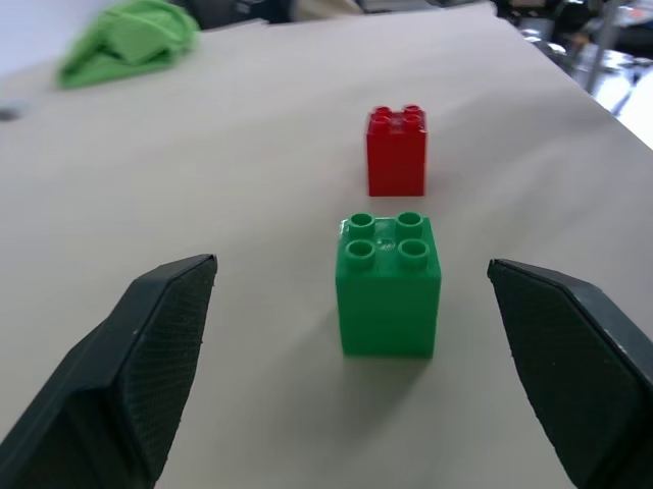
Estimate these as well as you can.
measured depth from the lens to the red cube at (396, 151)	0.217 m.
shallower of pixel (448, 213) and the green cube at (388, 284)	The green cube at (388, 284).
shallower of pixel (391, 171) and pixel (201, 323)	Pixel (201, 323).
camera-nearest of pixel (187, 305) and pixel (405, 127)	Pixel (187, 305).
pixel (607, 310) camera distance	0.069 m.
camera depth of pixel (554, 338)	0.073 m.
